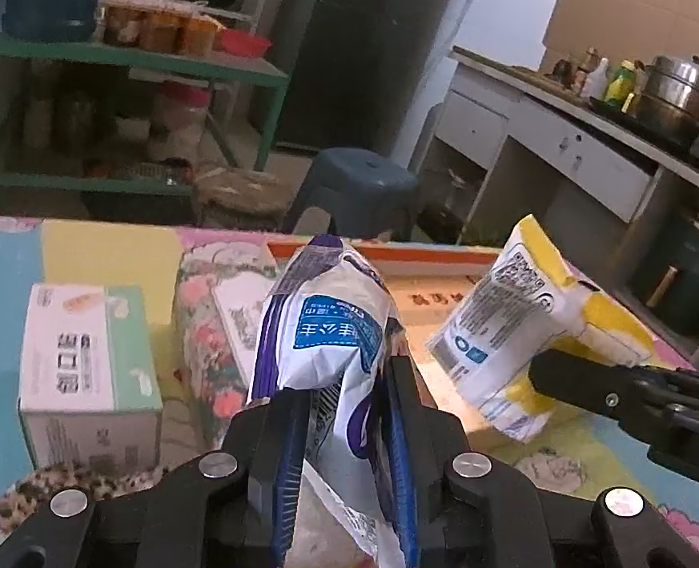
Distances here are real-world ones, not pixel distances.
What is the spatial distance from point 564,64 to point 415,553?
2008 millimetres

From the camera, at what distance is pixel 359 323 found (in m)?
0.108

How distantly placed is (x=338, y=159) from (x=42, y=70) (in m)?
1.281

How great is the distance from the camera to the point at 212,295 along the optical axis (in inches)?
11.63

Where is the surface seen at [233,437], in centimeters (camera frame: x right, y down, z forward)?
(-2.2, 3.0, 9.1)

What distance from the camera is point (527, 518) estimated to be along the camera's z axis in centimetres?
6.7

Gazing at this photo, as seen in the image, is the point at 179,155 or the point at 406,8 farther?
the point at 406,8

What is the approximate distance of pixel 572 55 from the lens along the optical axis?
1.673 meters

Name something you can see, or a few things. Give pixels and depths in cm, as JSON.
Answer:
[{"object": "purple pack", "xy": [326, 332], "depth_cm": 10.4}, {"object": "carton", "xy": [90, 374], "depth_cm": 19.9}]

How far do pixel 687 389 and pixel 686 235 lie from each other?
1092mm

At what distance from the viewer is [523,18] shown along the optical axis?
6.172 ft

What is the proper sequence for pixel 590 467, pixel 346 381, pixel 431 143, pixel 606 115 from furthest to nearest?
1. pixel 431 143
2. pixel 606 115
3. pixel 590 467
4. pixel 346 381

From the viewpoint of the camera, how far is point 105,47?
99.0 centimetres

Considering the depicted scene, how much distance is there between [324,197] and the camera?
1309mm

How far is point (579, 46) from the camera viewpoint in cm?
164.1

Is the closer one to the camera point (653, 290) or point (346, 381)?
point (346, 381)

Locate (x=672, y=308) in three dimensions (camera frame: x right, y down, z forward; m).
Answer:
(0.812, 0.078, 1.057)

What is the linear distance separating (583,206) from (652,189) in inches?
20.48
